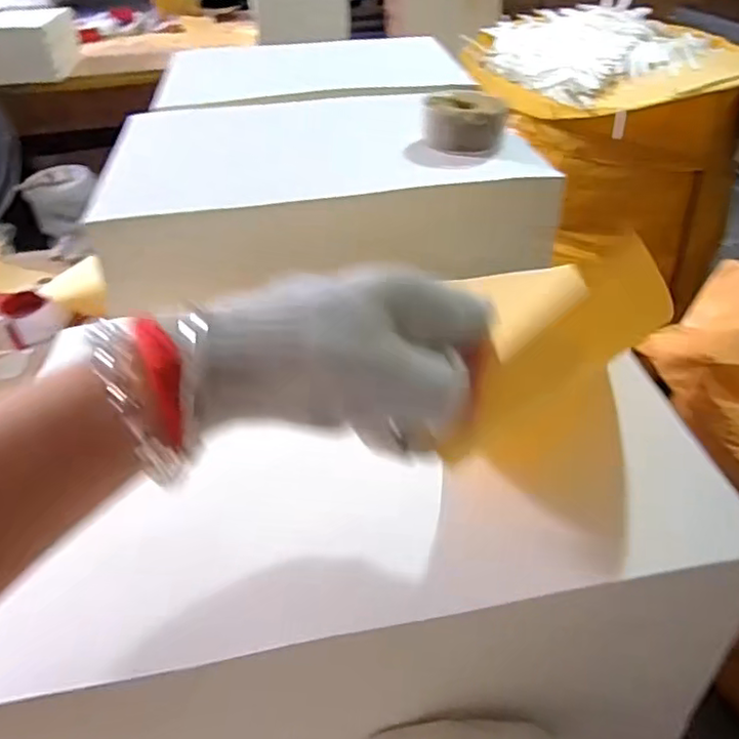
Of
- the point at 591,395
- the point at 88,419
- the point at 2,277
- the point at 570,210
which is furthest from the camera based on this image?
the point at 570,210

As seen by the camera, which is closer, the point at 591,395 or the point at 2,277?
the point at 591,395

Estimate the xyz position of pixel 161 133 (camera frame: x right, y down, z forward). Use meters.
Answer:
(-0.212, -0.244, 0.657)

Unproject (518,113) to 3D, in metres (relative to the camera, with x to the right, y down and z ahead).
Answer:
(0.409, -0.701, 1.659)

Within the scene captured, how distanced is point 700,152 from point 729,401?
34.42 inches

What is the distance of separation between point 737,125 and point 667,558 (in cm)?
176.1

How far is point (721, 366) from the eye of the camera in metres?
1.116

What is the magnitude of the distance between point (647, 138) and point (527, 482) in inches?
59.71

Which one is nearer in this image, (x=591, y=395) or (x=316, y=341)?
(x=316, y=341)

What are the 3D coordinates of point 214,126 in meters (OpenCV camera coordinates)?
(-0.165, -0.264, 0.685)

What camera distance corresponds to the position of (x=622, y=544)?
0.926ft

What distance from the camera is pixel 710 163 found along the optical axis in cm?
165.2

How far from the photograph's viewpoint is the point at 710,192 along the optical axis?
1.731 metres

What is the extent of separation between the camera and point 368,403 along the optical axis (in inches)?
8.83

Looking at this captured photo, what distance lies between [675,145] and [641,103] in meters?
0.172

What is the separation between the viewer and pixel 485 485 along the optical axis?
310 mm

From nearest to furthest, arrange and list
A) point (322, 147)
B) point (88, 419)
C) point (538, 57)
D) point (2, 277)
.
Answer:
point (88, 419), point (322, 147), point (2, 277), point (538, 57)

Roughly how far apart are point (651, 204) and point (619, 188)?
0.111 meters

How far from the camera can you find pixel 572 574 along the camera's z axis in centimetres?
27.7

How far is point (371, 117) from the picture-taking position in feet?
2.352

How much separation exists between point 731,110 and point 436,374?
1.768 meters

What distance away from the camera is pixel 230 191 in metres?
0.719
